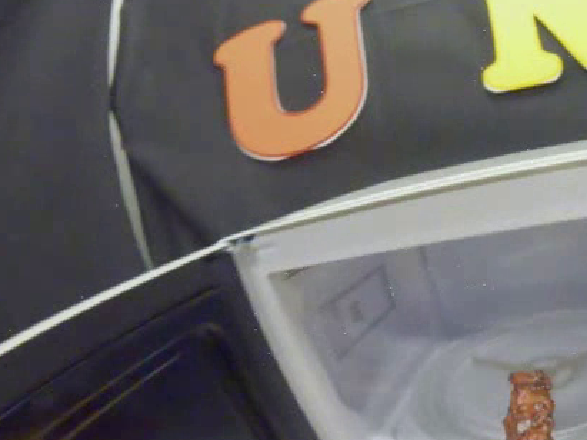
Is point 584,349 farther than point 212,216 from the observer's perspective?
No

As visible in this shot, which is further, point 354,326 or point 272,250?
point 354,326

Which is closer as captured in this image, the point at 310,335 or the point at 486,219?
the point at 486,219

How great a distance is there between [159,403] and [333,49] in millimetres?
612

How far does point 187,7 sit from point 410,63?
0.44m

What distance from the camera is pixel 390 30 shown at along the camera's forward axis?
0.64 metres

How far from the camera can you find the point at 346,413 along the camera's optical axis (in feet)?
1.04

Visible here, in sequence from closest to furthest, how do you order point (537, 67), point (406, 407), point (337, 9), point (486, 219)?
point (486, 219) < point (406, 407) < point (537, 67) < point (337, 9)

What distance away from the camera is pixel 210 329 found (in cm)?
27.4

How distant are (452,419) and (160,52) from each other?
2.573 feet

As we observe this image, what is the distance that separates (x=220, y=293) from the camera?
0.29 metres

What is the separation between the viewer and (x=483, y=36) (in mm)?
582

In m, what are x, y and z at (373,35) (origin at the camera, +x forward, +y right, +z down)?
(0.651, 0.092, -0.319)

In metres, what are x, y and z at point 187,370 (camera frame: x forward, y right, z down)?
(0.248, -0.067, 0.090)

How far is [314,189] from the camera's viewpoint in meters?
0.70

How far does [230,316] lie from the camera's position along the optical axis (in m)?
0.29

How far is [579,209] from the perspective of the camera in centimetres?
18.0

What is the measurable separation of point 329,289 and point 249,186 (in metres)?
0.39

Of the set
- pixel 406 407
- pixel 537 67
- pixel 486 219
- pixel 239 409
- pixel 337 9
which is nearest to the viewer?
pixel 486 219

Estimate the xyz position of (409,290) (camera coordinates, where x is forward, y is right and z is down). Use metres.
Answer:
(0.487, 0.127, 0.089)

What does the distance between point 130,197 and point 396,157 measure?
0.50 m

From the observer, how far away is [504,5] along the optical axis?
563 millimetres

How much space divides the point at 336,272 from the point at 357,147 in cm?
33.2
